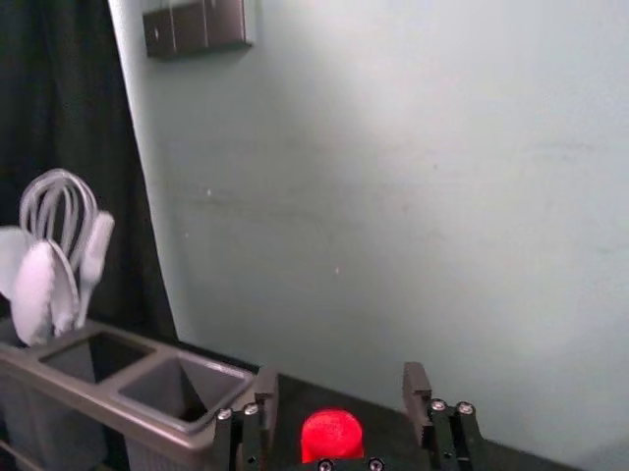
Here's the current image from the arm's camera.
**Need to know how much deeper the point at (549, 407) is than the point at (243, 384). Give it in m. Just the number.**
0.425

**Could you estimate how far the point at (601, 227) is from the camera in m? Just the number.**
0.542

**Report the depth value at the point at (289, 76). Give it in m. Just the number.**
0.716

